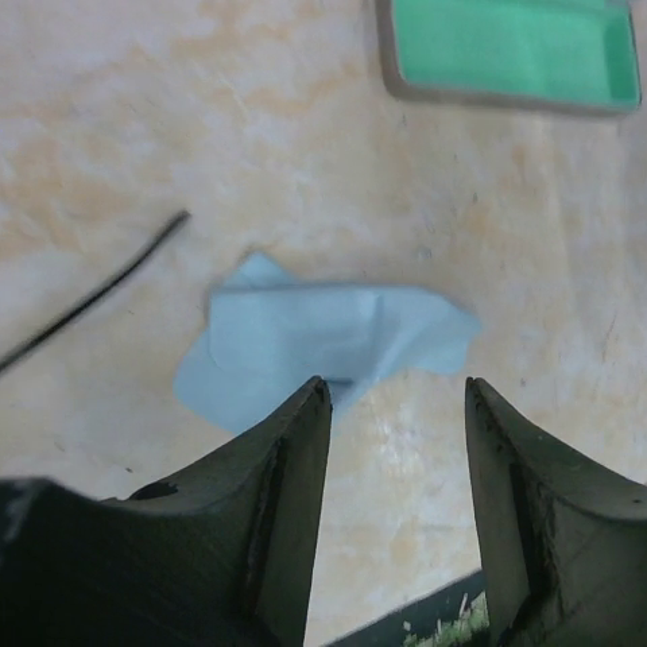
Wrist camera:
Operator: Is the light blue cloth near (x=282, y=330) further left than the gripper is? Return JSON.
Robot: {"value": true}
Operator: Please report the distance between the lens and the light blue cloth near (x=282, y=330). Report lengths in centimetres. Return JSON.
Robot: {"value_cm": 23.2}
